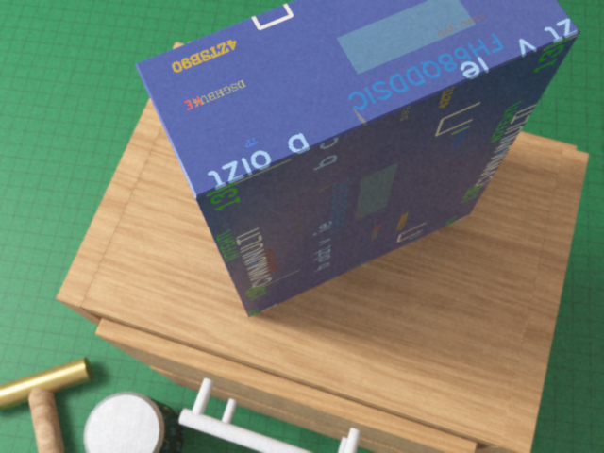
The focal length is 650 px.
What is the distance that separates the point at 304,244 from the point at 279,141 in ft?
0.34

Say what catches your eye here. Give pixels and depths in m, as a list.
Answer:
- box (348, 125): 0.239 m

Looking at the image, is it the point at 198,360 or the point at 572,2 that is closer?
the point at 198,360

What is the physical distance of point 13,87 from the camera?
856mm

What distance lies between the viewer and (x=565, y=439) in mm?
691

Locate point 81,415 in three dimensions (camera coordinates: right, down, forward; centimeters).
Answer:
(-24.0, 20.6, 70.9)

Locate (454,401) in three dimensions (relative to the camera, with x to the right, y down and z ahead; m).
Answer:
(0.092, 0.106, 0.395)

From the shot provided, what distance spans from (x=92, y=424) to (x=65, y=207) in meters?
0.30

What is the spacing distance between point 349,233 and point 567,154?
194 millimetres

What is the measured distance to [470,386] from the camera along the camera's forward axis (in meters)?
0.40

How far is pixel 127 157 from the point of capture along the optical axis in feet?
1.50

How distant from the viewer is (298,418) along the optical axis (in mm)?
566

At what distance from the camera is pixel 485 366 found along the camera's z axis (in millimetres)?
402

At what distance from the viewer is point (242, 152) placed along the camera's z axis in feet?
0.78

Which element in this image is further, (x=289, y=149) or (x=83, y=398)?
(x=83, y=398)

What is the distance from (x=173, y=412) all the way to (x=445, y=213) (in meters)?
0.40

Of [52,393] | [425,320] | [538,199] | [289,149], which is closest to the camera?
[289,149]

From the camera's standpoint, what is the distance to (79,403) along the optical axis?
2.342 feet
